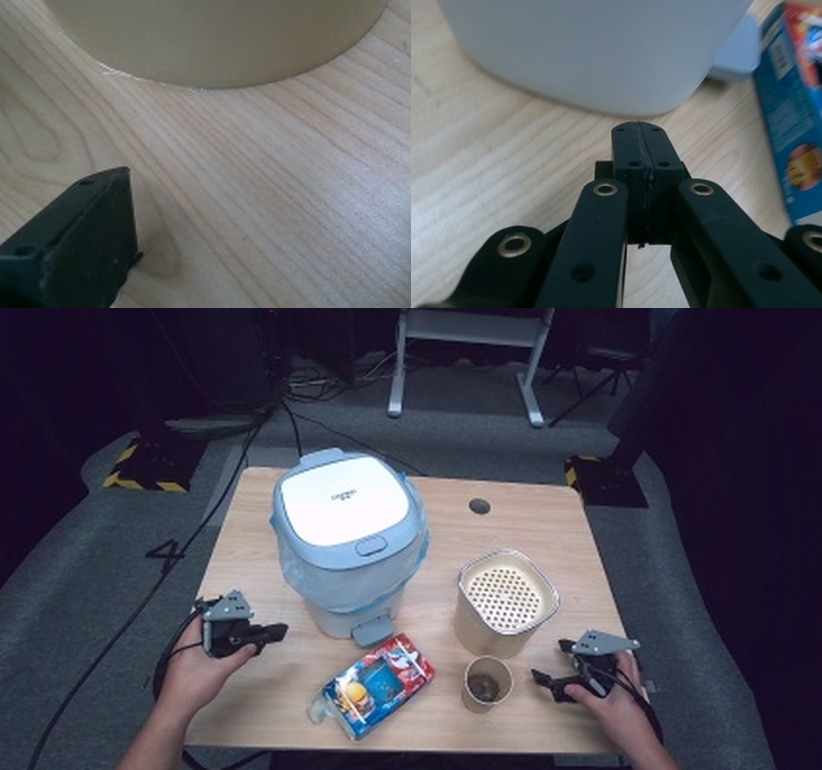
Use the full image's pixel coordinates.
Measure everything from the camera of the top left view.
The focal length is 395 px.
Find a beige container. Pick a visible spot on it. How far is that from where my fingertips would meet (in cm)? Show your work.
Where the fingertips would meet: at (293, 180), depth ≈ 11.2 cm
Beige container: at (214, 2), depth ≈ 9.5 cm
Forward = object depth - fingertip depth = 9.5 - 11.2 = -1.7 cm
Right of the fingertips ≈ -2.0 cm
Down from the fingertips ≈ -4.4 cm
Distance = √(forward² + right² + down²) = √((-1.7)² + (-2.0)² + (-4.4)²) = 5.1 cm
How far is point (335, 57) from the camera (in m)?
0.130
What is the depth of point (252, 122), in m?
0.119
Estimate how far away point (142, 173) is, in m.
0.111
